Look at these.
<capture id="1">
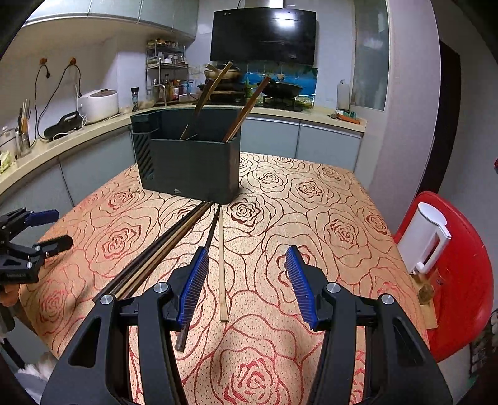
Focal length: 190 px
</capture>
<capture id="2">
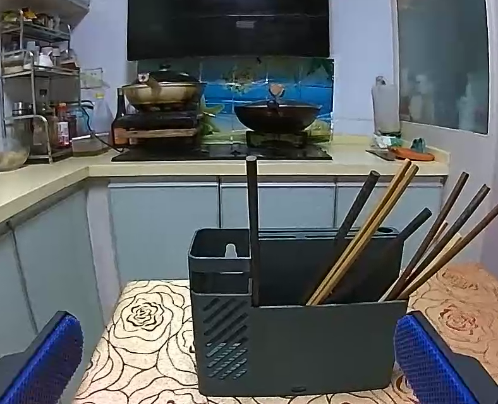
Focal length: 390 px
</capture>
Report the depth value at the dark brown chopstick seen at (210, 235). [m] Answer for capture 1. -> 0.272 m.
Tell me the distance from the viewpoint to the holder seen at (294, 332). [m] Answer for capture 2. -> 0.352 m.
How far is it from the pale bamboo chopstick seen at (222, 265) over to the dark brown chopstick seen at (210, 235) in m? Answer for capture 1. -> 0.057 m.
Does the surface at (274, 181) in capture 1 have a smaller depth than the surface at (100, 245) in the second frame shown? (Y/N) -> Y.
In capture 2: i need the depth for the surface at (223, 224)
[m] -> 1.240 m.
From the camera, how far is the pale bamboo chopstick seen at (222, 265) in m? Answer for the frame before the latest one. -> 0.229 m.
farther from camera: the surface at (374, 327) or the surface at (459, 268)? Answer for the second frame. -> The surface at (459, 268).
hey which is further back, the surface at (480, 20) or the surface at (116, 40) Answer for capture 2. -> The surface at (116, 40).
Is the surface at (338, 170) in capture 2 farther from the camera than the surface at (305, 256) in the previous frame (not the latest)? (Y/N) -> Y.
